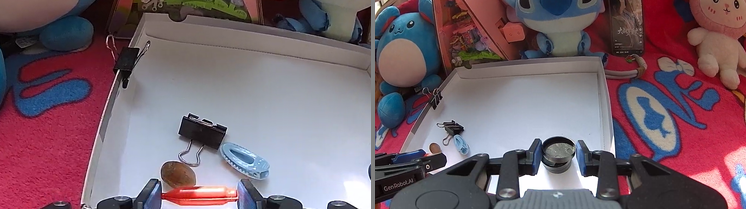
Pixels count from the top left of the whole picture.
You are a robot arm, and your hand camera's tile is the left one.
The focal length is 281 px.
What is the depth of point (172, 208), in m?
0.175
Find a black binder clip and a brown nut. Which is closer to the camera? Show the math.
Black binder clip: at (201, 130), depth ≈ 20.5 cm
Brown nut: at (177, 174), depth ≈ 17.7 cm
Compare the depths: 17.7 < 20.5
Closer to the camera: brown nut
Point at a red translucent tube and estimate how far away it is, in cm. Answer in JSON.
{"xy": [200, 195], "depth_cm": 15.1}
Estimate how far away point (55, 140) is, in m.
0.195
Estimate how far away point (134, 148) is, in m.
0.200
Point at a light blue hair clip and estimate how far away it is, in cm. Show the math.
Position in the image: (244, 161)
Endpoints: (219, 148), (268, 174)
Apparent size = √((268 − 219)² + (174 − 148)²) = 55 px
True size ≈ 4.0 cm
Depth = focal length × true size / apparent size = 281 × 4.0 / 55 = 20.4 cm
